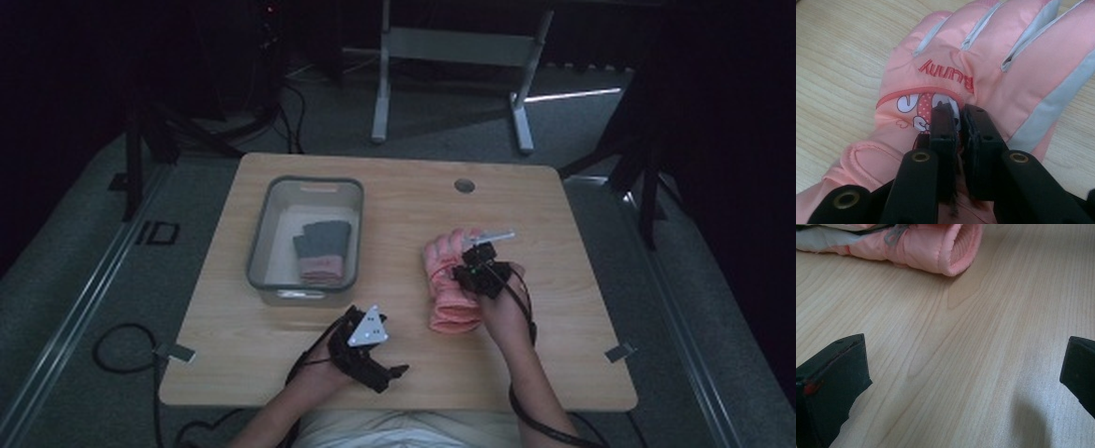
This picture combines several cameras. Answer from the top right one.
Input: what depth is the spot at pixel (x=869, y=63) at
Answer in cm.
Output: About 18.3 cm.
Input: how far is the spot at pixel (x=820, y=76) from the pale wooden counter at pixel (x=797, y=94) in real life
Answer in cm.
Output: About 2.3 cm.
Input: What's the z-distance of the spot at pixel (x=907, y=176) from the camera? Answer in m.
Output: About 0.062 m.
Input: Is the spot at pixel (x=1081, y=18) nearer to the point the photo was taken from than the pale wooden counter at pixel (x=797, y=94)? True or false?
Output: True.
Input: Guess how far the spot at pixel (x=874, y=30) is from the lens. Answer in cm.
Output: About 19.6 cm.
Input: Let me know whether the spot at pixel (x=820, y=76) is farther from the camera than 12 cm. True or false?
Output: True.
